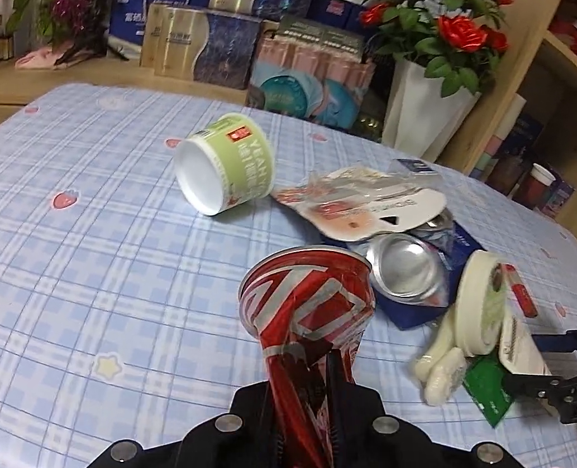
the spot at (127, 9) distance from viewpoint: 0.663 m
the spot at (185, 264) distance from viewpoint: 0.256 m
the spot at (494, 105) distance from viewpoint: 0.531 m
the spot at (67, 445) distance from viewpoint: 0.130 m
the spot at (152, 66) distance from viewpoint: 0.707 m
